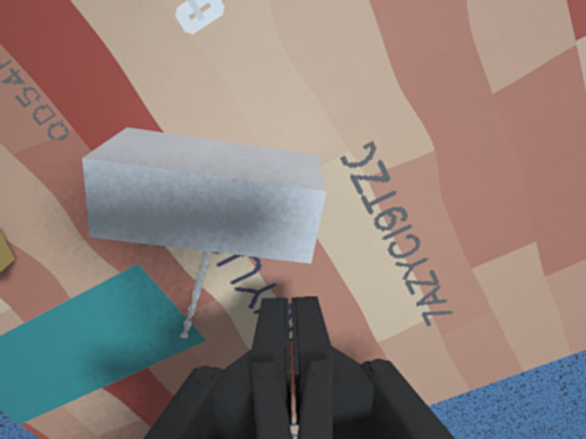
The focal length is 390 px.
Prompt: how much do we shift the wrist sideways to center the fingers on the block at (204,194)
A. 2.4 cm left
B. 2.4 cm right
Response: A

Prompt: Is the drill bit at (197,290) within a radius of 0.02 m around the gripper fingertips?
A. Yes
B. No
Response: B

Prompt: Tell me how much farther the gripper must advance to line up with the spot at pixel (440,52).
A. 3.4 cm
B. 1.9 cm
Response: A

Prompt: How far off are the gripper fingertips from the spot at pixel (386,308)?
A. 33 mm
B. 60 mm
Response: B

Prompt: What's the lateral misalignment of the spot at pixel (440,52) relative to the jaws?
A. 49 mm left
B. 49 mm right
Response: B

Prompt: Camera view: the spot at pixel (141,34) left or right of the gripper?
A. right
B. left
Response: B

